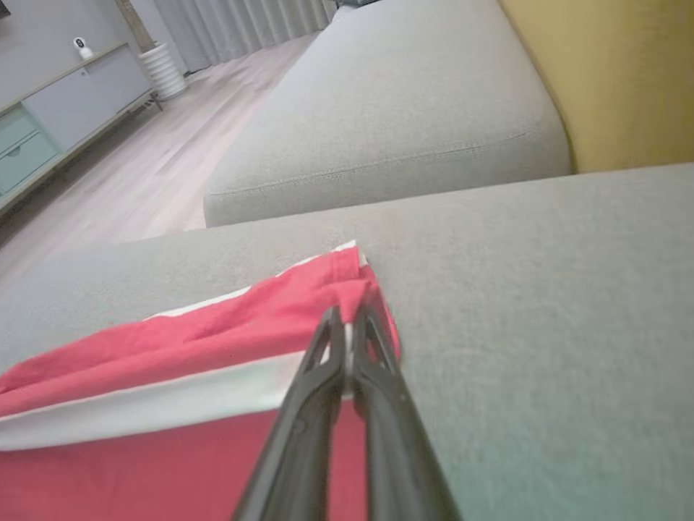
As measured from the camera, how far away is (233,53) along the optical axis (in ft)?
11.708

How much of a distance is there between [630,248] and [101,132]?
2901 millimetres

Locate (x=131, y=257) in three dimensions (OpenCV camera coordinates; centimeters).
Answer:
(-25.5, -0.3, 41.8)

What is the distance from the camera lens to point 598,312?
186mm

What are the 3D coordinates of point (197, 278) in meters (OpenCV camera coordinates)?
(-0.139, 0.017, 0.331)

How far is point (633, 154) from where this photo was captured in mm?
372

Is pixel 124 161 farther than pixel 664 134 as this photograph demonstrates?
Yes

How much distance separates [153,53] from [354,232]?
3.387 m

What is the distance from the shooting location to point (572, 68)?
446mm

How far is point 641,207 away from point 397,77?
0.464 metres

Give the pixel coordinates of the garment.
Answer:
[171, 346]

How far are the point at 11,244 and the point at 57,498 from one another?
7.177 ft

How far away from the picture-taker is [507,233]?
255 millimetres

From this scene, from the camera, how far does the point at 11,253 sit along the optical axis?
1645 millimetres

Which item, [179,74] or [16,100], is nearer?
[16,100]

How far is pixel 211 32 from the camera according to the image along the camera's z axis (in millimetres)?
3467

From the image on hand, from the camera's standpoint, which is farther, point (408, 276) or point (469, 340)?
point (408, 276)

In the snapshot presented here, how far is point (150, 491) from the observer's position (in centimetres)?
16.8
